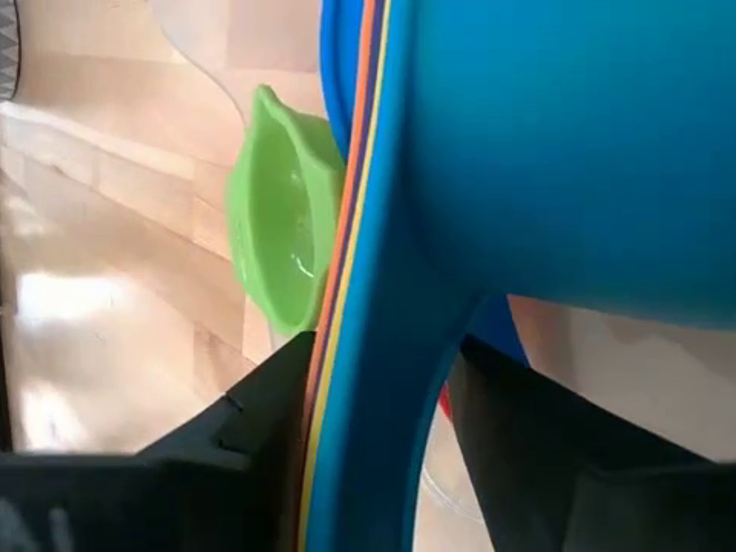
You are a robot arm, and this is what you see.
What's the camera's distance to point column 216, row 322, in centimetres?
27.0
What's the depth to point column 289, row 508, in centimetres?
6.8
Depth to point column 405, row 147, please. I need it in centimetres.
6.8
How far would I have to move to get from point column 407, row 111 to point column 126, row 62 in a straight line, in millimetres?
293
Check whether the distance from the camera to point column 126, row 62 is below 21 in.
yes
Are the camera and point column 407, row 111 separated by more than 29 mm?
yes
